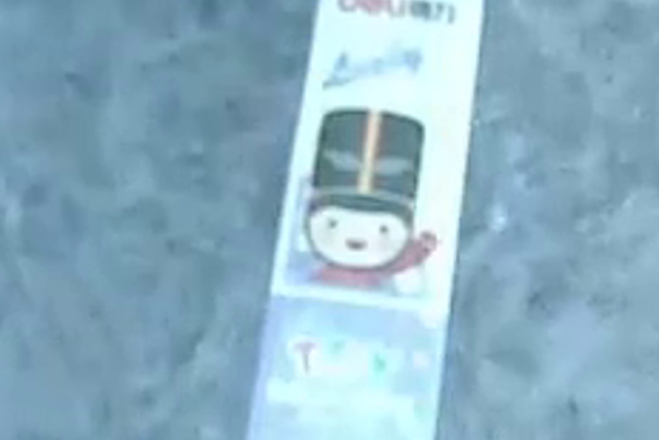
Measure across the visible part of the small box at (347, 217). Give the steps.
Physical span ≈ 1.6 cm
Opposite edges: (283, 207), (458, 236)
Apparent span = sqrt((458 - 283)^2 + (236 - 207)^2) = 177 px
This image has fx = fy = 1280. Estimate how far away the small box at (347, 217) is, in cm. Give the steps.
Distance = focal length * physical span / apparent span = 1280 * 1.6 / 177 = 11.6 cm
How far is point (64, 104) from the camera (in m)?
0.160
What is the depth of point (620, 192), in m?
0.162
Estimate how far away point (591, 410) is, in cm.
17.4
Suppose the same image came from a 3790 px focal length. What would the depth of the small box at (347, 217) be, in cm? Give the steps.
Distance = focal length * physical span / apparent span = 3790 * 1.6 / 177 = 34.3 cm
